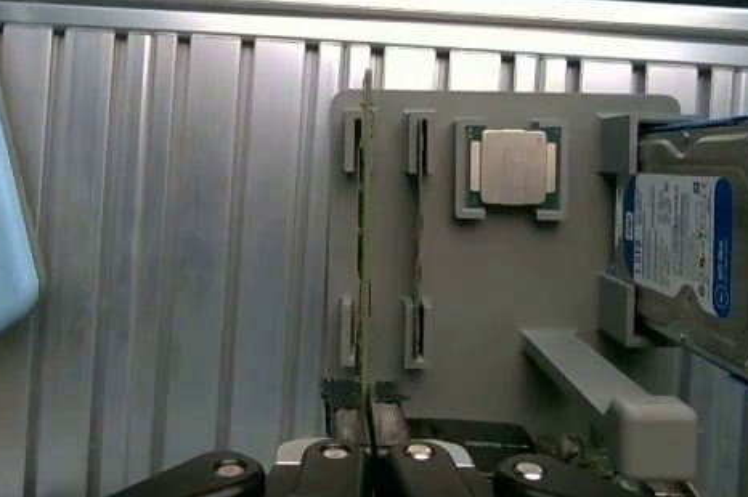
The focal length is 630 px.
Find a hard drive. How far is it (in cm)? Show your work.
Pixel: (731, 266)
Edge pixels: (728, 370), (732, 120)
Apparent span = sqrt((732 - 728)^2 + (370 - 120)^2) = 250 px
Real span ≈ 10.3 cm
Distance from the camera = focal length * real span / apparent span = 630 * 10.3 / 250 = 26.0 cm
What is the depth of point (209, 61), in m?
0.39
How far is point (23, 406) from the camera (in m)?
0.39
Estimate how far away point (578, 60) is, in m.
0.39
